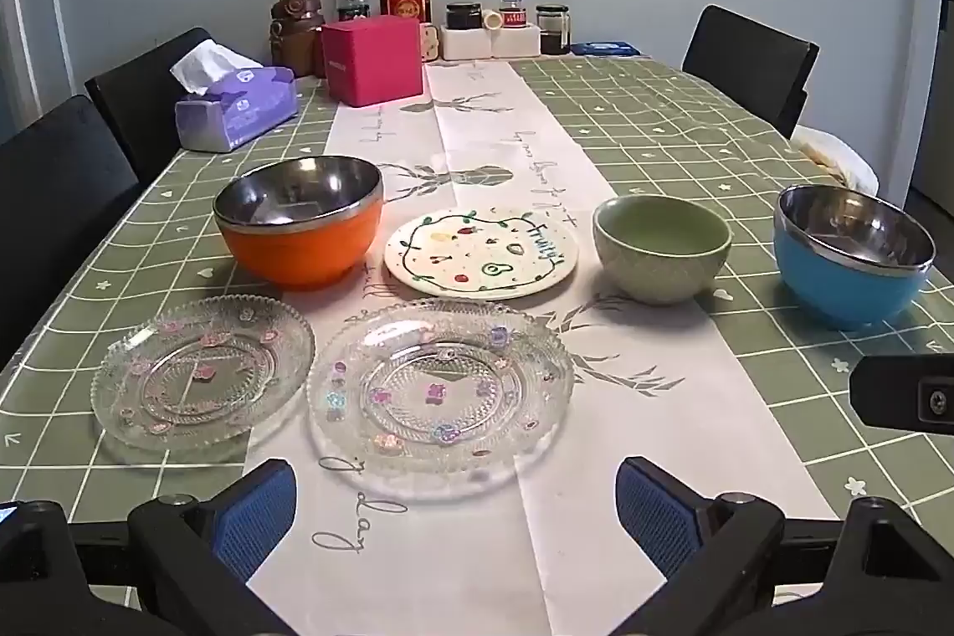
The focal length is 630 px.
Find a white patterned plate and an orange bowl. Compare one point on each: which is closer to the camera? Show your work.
White patterned plate: at (481, 251), depth: about 48.3 cm
Orange bowl: at (302, 228), depth: about 39.8 cm
Comparison: 39.8 < 48.3
Answer: orange bowl
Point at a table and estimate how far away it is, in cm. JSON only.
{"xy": [703, 137], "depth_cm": 71.2}
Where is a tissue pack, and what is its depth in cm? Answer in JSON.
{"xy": [234, 99], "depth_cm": 72.7}
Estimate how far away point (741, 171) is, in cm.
61.9
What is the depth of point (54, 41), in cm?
108.4
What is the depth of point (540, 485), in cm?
29.8
